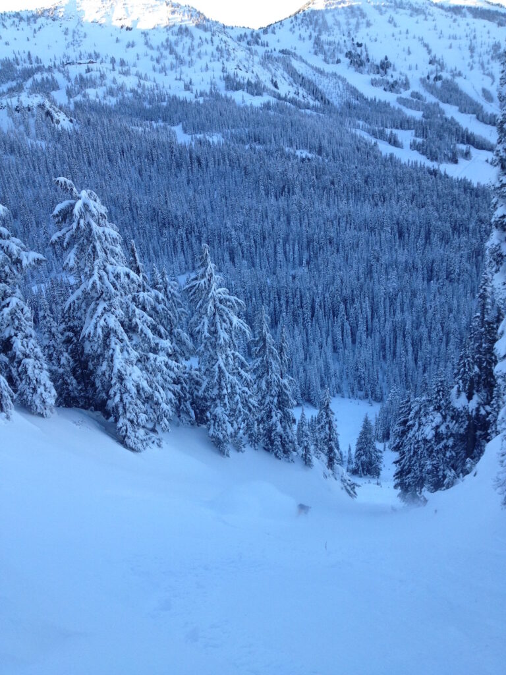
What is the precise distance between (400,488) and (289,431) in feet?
34.3

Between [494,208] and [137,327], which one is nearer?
[494,208]

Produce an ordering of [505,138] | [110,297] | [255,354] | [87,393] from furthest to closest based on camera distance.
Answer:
[255,354], [87,393], [110,297], [505,138]

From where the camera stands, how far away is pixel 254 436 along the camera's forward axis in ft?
88.7

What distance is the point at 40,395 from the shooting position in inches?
666

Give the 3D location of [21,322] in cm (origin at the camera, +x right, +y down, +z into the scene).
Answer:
(-966, -65, 1644)

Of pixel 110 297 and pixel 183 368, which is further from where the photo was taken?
pixel 183 368

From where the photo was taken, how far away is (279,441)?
2756cm

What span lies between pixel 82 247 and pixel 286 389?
15.9 metres

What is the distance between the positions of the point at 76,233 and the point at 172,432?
12612 mm

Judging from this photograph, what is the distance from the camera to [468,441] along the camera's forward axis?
22656mm

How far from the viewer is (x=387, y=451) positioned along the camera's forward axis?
70.1 metres

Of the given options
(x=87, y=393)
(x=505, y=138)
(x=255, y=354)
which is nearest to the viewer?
(x=505, y=138)

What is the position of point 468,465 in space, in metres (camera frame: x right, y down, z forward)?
(12.10, 7.21, 22.17)

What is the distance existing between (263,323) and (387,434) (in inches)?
2262

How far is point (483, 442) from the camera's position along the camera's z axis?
74.0ft

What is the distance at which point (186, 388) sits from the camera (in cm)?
2500

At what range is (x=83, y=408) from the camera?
71.7ft

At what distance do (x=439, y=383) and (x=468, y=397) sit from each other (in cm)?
273

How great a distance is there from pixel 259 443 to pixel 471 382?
14043 millimetres

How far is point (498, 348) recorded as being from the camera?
12133 millimetres

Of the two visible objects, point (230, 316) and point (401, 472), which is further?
point (401, 472)

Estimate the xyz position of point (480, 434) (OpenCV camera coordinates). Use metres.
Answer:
(12.91, 5.48, 22.36)
